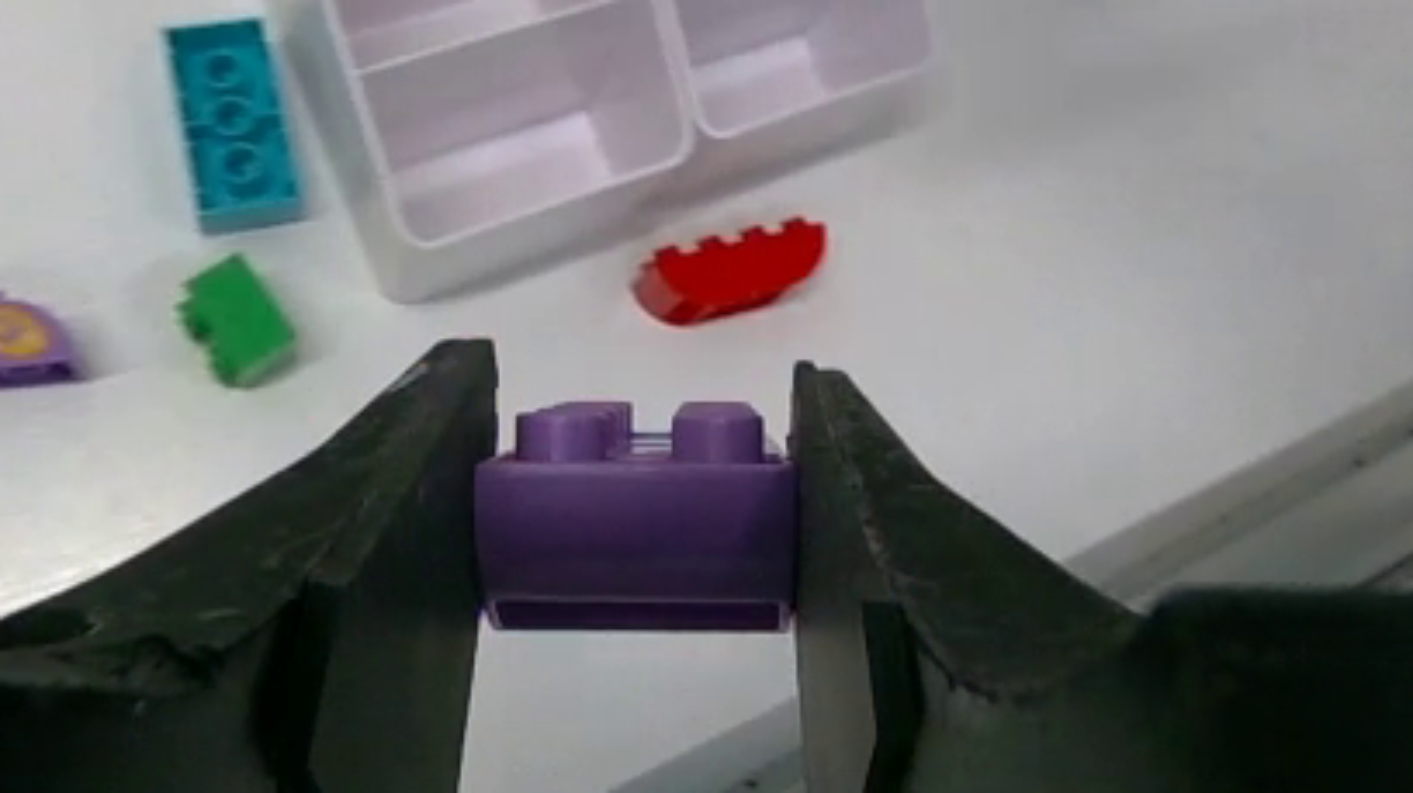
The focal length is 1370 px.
Operator: After trading the spots of the small green brick located at <230, 309> and the purple brick located at <607, 531>, which way would the purple brick located at <607, 531> have moved in the picture, right or left?
Robot: Left.
Operator: Which side of centre, left or right, is the only one the small green brick located at <230, 309> is absent from?
Robot: Right.
